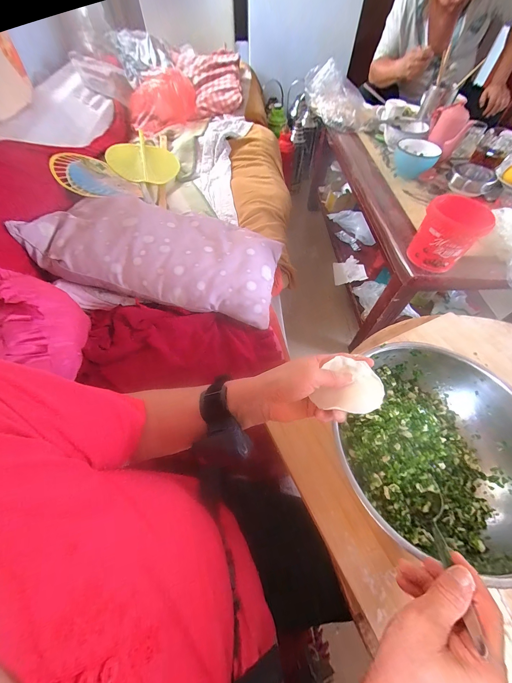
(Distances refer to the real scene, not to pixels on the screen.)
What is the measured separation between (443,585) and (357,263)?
3.867 feet

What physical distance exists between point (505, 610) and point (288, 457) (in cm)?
30.1

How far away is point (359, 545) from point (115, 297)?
2.360 ft

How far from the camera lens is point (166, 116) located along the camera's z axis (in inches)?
46.88

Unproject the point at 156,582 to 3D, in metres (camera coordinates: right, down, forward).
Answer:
(-0.082, 0.197, 0.213)

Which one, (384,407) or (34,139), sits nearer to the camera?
(384,407)

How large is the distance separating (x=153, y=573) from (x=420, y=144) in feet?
4.293

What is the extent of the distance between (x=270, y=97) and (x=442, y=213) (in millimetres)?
2020

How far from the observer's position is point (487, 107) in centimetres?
138.7

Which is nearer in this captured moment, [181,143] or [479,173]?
[479,173]

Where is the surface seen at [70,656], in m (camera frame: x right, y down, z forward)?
(-0.105, 0.178, 0.147)

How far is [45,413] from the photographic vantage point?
190mm

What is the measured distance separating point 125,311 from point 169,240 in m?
0.211

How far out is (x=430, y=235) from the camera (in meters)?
0.595

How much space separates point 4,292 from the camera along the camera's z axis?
463 millimetres

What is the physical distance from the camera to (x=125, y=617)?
0.181 m

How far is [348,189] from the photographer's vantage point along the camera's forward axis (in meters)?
1.319

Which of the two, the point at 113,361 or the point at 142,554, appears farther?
the point at 113,361

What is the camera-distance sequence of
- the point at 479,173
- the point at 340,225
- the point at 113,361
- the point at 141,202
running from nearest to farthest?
the point at 113,361 → the point at 141,202 → the point at 479,173 → the point at 340,225

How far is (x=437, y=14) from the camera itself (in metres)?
1.228

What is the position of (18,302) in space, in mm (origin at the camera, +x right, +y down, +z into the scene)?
(-424, -70, 463)

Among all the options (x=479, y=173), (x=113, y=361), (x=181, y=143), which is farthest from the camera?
(x=181, y=143)

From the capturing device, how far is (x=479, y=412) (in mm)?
407
